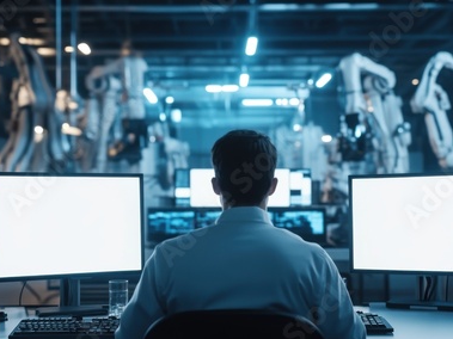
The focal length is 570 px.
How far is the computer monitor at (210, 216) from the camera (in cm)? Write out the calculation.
Endpoints: (195, 212), (221, 212)
Real size ≈ 18.7 cm
Size in pixels = 221 − 195 = 26 px
Depth = focal length × real size / size in pixels = 570 × 18.7 / 26 = 410.0 cm
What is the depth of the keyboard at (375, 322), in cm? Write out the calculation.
Endpoints: (357, 311), (392, 333)
Real size ≈ 11.7 cm
Size in pixels = √((392 − 357)² + (333 − 311)²) = 41 px
Depth = focal length × real size / size in pixels = 570 × 11.7 / 41 = 162.7 cm
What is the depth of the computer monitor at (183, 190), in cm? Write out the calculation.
Endpoints: (181, 168), (182, 206)
Real size ≈ 37.5 cm
Size in pixels = √((182 − 181)² + (206 − 168)²) = 38 px
Depth = focal length × real size / size in pixels = 570 × 37.5 / 38 = 562.5 cm
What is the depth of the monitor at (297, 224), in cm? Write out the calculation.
Endpoints: (271, 221), (325, 222)
Real size ≈ 36.5 cm
Size in pixels = √((325 − 271)² + (222 − 221)²) = 54 px
Depth = focal length × real size / size in pixels = 570 × 36.5 / 54 = 385.3 cm
